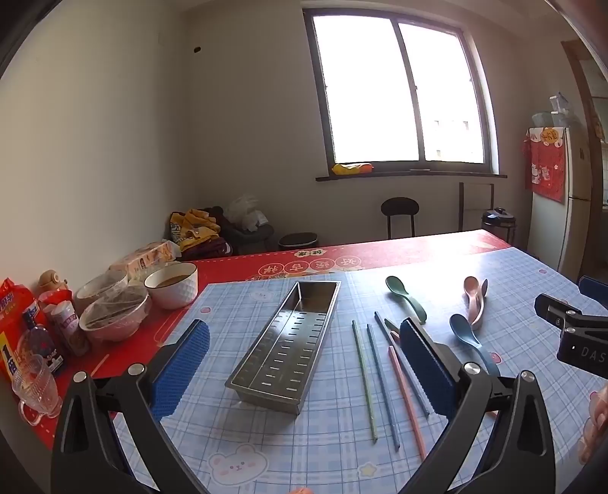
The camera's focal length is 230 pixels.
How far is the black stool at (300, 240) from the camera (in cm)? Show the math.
Physical size: about 23.1 cm
Endpoints: (278, 242), (317, 239)
Size in pixels = sqrt((317 - 278)^2 + (242 - 239)^2) = 39 px
Depth = focal length * physical size / size in pixels = 230 * 23.1 / 39 = 136.2 cm
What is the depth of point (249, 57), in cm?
111.7
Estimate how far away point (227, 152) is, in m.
1.34
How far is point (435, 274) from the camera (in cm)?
49.9
